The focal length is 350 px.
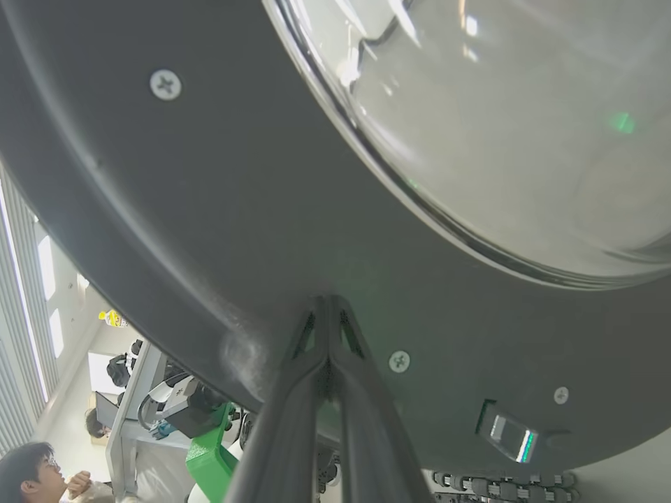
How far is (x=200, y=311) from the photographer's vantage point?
0.100 meters

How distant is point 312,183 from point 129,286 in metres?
0.061

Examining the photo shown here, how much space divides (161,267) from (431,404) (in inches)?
4.05

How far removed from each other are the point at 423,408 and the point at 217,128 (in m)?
0.116

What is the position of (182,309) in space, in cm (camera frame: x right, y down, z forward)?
(-4.5, 1.7, 9.7)

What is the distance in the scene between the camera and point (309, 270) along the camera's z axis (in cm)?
10.7

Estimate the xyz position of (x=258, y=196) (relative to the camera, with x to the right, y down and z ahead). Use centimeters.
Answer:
(-2.3, -1.6, 10.2)

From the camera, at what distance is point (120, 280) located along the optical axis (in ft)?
0.301

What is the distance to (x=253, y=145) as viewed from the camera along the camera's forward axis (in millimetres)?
102

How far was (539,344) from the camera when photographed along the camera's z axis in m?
0.131

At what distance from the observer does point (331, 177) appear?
4.31 inches

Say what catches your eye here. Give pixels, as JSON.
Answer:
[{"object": "person", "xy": [20, 475]}]

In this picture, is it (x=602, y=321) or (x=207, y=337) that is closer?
(x=207, y=337)

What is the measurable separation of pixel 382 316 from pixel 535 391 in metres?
0.073

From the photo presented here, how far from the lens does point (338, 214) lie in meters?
0.108

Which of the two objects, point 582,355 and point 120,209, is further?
point 582,355

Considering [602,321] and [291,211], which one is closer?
[291,211]

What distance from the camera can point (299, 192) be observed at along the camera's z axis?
0.105 m
